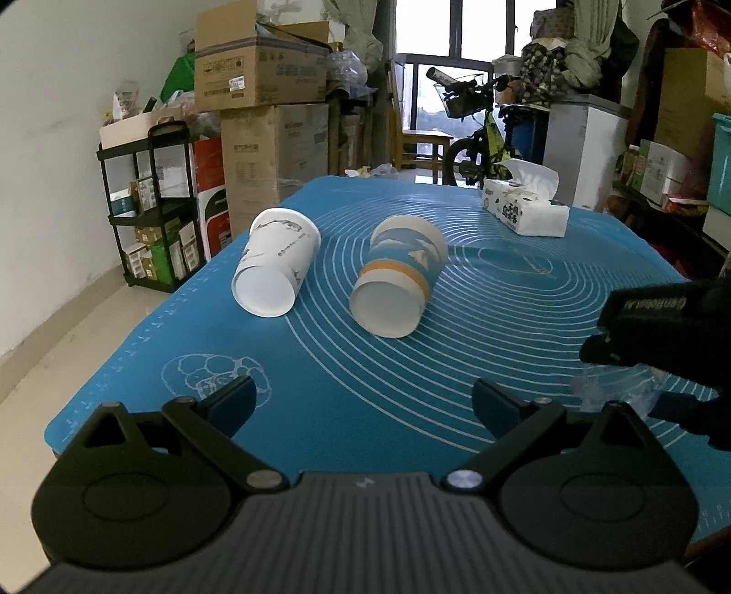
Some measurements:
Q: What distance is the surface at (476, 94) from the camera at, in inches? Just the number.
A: 53.3
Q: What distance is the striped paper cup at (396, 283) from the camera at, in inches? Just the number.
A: 8.7
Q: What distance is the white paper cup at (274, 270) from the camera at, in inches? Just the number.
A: 9.4
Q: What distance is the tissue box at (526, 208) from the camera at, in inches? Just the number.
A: 16.5
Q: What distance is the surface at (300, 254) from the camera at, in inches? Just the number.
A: 10.4
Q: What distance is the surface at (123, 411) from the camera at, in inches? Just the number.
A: 2.8
